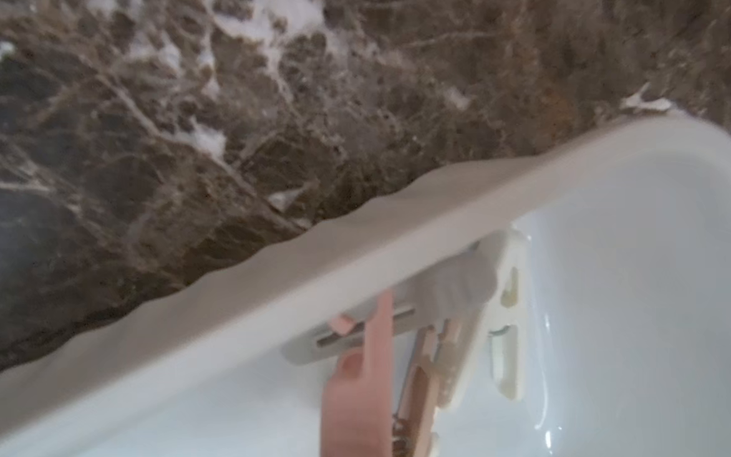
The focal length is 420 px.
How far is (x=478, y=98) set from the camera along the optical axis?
13.7 cm

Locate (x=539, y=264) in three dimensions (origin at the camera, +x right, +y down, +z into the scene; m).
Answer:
(0.056, 0.011, 0.135)

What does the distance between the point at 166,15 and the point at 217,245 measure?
51 mm

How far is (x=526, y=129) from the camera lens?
0.146 metres

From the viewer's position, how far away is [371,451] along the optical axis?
2.92 inches

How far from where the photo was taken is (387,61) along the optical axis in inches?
4.83

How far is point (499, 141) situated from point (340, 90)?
5.7 centimetres

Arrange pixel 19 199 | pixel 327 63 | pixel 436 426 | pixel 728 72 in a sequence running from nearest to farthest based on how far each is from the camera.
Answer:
pixel 19 199 → pixel 327 63 → pixel 436 426 → pixel 728 72

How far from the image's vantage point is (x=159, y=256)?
0.347 ft

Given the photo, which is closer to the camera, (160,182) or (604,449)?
(160,182)

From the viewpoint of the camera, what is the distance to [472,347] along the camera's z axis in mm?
132

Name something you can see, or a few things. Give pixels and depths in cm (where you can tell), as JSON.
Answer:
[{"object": "marble table", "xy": [145, 103], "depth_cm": 10.0}, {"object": "pink clothespin", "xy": [353, 427]}]

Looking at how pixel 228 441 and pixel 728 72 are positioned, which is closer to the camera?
pixel 228 441

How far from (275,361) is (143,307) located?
3.8 centimetres

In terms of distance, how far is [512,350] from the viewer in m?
0.146

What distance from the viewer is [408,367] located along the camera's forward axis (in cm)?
13.4

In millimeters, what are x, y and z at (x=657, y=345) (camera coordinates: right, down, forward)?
(85, 32, 121)

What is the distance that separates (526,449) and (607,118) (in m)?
0.124
